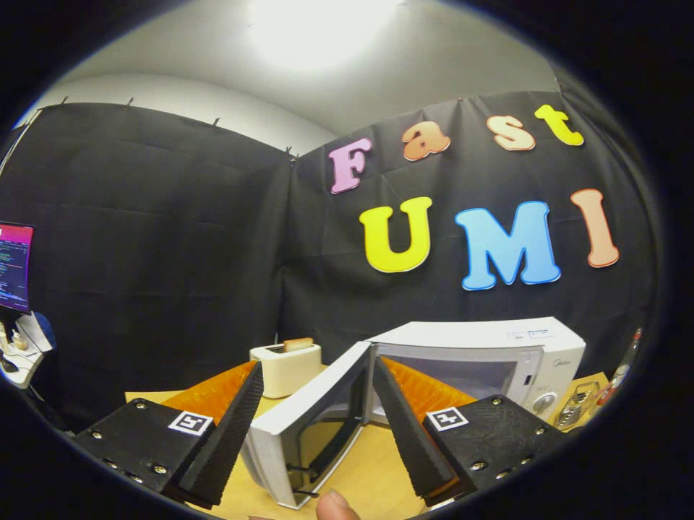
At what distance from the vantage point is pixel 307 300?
41.03 inches

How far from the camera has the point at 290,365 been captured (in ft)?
1.885

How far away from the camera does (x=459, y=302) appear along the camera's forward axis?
68.0 centimetres

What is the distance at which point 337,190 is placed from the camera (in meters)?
1.113

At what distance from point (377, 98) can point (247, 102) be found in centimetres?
122.8

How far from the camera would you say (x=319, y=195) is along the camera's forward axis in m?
1.171

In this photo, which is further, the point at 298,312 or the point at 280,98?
the point at 280,98

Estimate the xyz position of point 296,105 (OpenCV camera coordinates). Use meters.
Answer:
(-0.447, -1.838, 1.896)

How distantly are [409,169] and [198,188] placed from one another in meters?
0.952

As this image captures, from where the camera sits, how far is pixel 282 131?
180.2 centimetres

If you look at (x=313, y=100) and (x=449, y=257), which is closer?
(x=449, y=257)

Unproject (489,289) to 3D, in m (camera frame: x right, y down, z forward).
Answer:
(0.441, 0.099, 0.633)

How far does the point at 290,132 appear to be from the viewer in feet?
6.187

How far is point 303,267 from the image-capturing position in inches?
43.52

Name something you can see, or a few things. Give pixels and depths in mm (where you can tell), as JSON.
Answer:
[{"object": "wire holder", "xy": [574, 406]}, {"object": "cream toaster", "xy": [287, 368], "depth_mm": 564}, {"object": "bottle", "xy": [623, 365]}, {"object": "lit monitor", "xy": [3, 263]}, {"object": "round knob", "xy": [543, 400]}, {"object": "white microwave", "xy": [486, 339], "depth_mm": 329}]

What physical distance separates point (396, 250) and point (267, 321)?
706 mm

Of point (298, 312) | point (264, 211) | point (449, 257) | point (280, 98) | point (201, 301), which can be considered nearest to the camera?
point (449, 257)

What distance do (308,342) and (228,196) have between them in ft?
2.905
